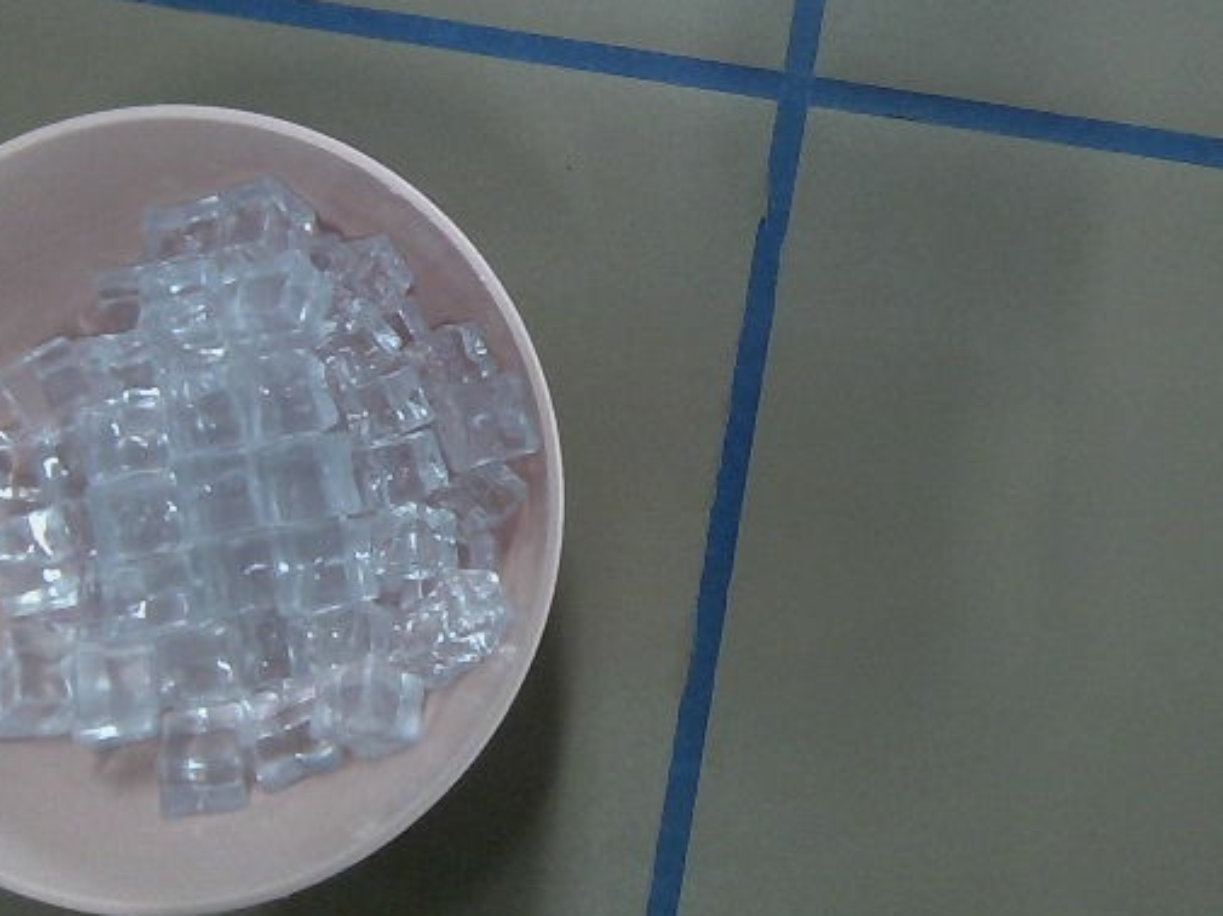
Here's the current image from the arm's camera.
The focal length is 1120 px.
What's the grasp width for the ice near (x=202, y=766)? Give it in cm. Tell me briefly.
2.3 cm or so.
